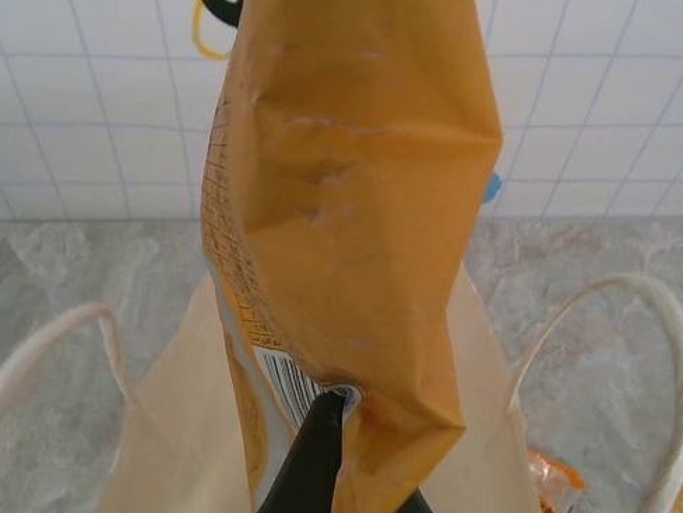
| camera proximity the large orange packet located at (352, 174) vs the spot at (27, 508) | the large orange packet located at (352, 174) |
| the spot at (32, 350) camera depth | 19 inches |
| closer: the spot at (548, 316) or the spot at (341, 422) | the spot at (341, 422) |
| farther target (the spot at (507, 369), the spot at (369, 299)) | the spot at (507, 369) |
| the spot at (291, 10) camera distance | 3 inches |
